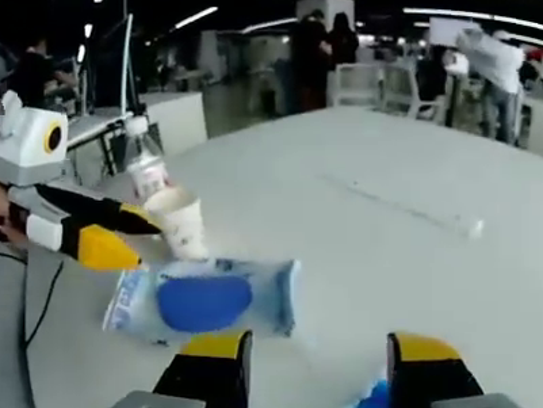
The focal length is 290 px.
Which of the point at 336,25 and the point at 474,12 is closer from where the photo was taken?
the point at 336,25

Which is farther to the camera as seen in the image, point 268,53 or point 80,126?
point 268,53

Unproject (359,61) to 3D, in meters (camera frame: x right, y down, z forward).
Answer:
(0.993, -1.701, 2.989)

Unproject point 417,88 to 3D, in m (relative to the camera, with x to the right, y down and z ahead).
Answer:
(1.287, -1.058, 2.196)

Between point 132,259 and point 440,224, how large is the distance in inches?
15.47

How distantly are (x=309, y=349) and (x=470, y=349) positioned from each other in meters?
0.154

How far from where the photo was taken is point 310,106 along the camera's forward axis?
3.406m

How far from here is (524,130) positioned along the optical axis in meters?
1.896

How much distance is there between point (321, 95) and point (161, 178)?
10.587ft

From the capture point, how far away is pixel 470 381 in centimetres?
5.4

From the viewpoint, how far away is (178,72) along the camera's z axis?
4.343m

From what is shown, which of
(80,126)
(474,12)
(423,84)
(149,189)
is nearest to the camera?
(149,189)

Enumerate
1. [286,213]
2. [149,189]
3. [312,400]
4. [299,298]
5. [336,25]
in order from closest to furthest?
[312,400] < [299,298] < [149,189] < [286,213] < [336,25]

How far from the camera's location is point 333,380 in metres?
0.202

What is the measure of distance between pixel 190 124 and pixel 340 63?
1.932 metres

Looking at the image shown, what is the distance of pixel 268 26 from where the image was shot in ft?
14.997

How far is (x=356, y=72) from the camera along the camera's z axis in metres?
2.666

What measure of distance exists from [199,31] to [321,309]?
5420 mm

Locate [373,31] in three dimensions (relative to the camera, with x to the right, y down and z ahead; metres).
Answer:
(1.205, -2.198, 2.990)

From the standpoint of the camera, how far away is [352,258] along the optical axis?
33.5 cm

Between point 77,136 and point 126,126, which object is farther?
point 77,136

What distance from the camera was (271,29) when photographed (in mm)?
4541

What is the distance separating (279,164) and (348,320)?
0.416 metres
